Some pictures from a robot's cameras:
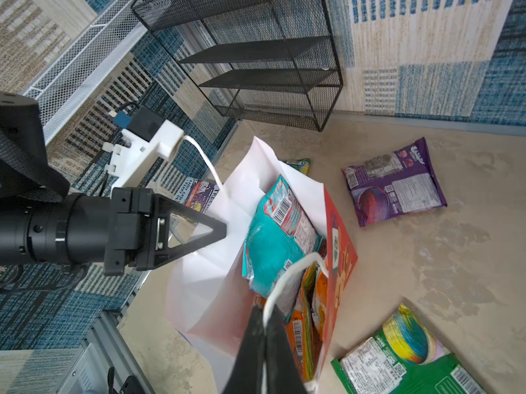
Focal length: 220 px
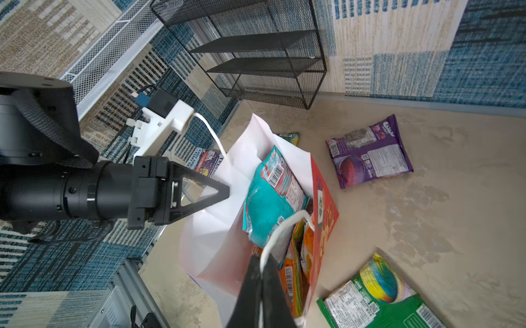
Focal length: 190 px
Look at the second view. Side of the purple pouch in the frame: right.
